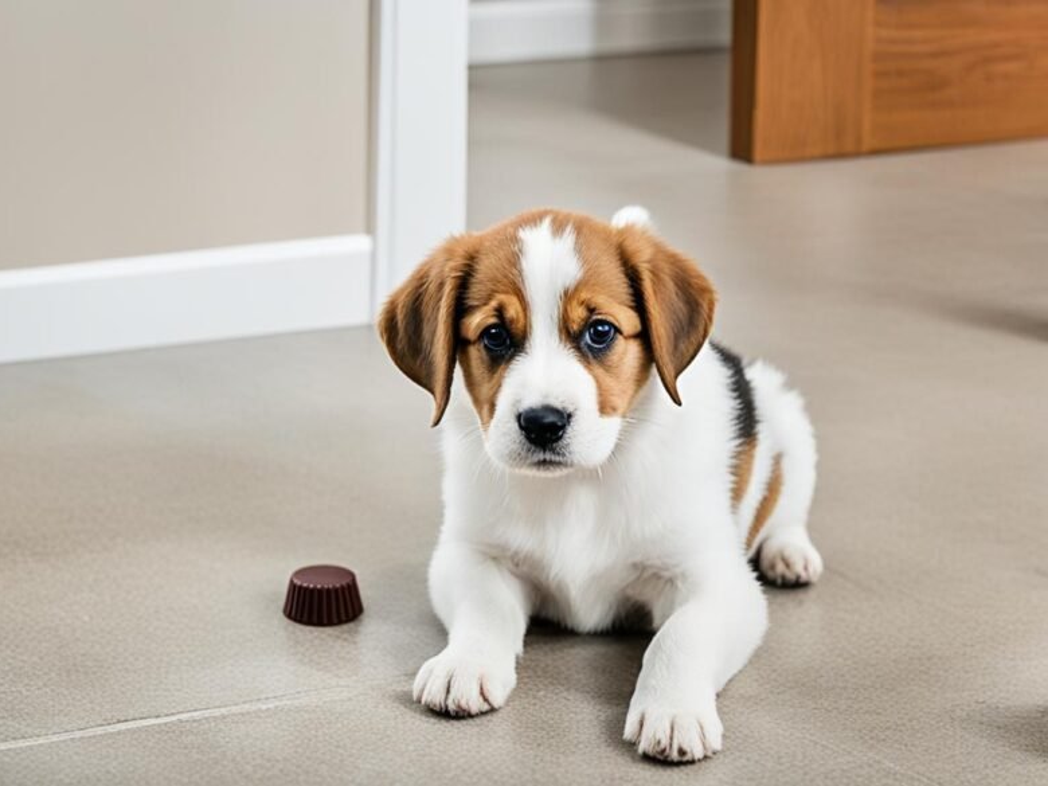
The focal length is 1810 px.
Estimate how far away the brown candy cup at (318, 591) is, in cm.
201.6
